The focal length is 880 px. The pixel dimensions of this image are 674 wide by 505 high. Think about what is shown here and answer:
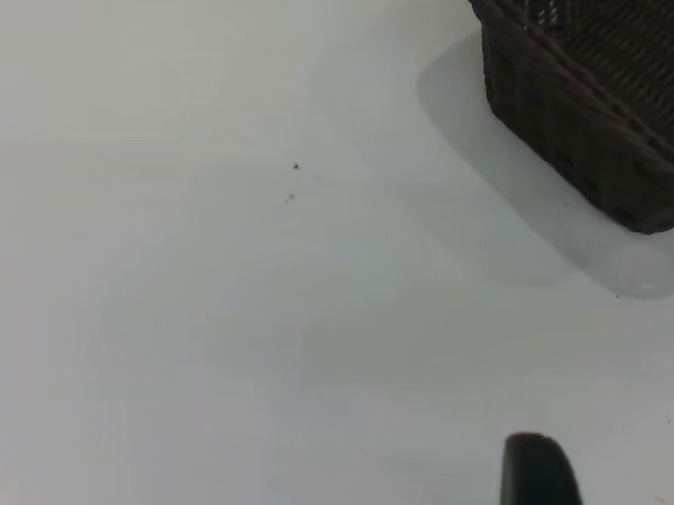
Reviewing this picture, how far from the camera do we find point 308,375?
44.9cm

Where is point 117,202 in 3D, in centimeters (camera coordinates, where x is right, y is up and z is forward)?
(-12.2, 2.8, 50.4)

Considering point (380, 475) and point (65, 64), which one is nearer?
point (380, 475)

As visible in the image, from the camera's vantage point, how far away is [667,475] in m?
0.420

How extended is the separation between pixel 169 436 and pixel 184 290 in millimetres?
81

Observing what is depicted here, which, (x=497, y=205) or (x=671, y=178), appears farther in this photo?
(x=497, y=205)

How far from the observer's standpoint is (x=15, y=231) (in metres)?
0.495

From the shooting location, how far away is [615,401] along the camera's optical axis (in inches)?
17.29

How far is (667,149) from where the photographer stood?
1.346 ft

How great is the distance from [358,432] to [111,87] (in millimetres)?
262

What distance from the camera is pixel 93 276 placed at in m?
0.480

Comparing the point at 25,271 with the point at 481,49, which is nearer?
the point at 25,271

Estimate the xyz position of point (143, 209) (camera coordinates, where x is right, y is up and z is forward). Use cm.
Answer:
(-10.7, 2.3, 50.1)

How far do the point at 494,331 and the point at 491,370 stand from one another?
0.073ft

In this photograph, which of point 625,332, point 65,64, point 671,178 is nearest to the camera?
point 671,178

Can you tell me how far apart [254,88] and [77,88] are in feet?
0.345

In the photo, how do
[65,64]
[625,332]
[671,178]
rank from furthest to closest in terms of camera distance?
[65,64] → [625,332] → [671,178]

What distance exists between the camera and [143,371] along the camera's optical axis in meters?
0.452

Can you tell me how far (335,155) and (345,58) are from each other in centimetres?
7.3

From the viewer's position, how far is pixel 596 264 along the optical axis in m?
0.479

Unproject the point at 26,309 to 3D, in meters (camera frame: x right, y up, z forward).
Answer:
(-0.162, -0.030, 0.471)

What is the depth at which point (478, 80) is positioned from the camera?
0.544 m

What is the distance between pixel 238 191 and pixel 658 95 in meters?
0.258
